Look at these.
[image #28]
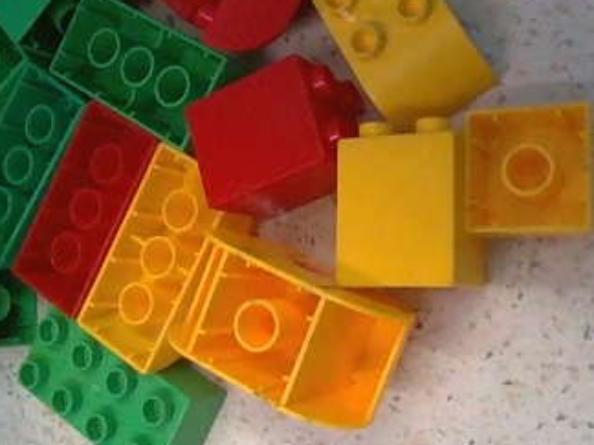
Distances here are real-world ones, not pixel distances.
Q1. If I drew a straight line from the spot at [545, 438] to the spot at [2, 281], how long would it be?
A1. ~7.4 inches.

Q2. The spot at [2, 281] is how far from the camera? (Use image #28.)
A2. ~10.4 inches.

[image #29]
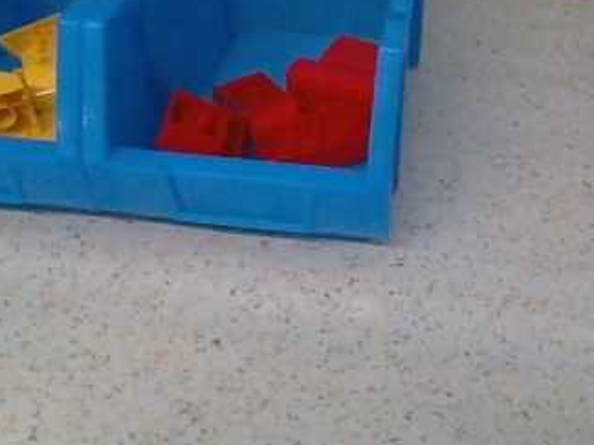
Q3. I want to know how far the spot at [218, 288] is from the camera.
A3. ~14.8 inches.

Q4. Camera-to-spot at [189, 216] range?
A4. ~15.0 inches.

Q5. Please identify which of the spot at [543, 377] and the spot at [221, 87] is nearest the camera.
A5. The spot at [543, 377].

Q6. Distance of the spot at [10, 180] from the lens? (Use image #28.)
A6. ~10.1 inches.

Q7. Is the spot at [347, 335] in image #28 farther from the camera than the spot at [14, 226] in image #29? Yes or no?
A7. No.

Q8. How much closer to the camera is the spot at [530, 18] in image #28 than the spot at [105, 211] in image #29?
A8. 8.9 inches.

